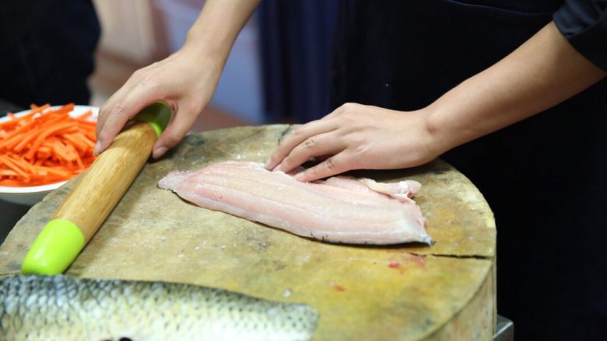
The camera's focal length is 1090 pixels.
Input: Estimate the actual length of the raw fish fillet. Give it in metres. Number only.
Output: 0.25
